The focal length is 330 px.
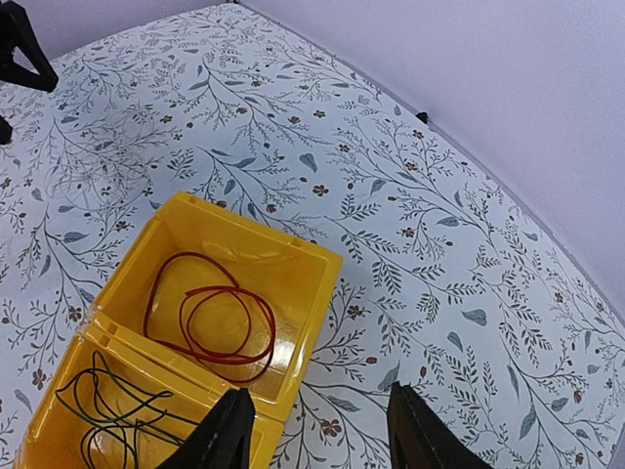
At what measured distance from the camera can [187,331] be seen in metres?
0.254

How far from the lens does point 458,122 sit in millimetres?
466

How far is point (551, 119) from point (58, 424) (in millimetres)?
610

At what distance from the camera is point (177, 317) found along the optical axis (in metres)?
0.265

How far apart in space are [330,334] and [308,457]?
0.356 feet

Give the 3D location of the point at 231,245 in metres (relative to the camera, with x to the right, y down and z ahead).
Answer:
(-0.066, 0.011, 0.264)

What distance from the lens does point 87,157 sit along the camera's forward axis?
35.1 centimetres

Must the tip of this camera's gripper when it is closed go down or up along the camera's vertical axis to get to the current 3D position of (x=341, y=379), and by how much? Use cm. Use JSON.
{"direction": "down", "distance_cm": 7.1}

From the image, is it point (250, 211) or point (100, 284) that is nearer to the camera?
point (100, 284)

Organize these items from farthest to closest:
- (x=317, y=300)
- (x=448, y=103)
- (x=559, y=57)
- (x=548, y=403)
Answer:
(x=448, y=103) > (x=559, y=57) > (x=548, y=403) > (x=317, y=300)

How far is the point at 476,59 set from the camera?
0.386 m

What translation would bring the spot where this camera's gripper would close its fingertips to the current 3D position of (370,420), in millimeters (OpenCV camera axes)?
(46, 104, 150)

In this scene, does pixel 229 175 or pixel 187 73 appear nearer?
pixel 229 175

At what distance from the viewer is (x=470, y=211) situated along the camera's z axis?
38.7 centimetres

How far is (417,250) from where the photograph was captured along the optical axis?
343mm

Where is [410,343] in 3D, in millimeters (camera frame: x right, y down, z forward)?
(89, 102, 285)

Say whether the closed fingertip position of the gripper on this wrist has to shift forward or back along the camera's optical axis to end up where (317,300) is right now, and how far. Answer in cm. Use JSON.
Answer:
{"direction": "forward", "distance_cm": 12.0}

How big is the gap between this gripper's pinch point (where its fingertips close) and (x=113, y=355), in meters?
0.150

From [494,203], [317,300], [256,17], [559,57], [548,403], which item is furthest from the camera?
[256,17]

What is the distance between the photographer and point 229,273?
293mm

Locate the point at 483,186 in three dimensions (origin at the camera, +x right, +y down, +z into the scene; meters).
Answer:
(0.236, -0.064, 0.418)

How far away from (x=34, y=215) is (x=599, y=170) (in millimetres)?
700

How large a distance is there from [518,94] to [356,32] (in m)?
0.306

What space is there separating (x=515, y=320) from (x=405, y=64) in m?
0.416

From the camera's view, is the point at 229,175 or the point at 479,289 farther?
the point at 229,175

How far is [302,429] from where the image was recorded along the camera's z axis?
233 mm

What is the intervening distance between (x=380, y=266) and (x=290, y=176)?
14.3cm
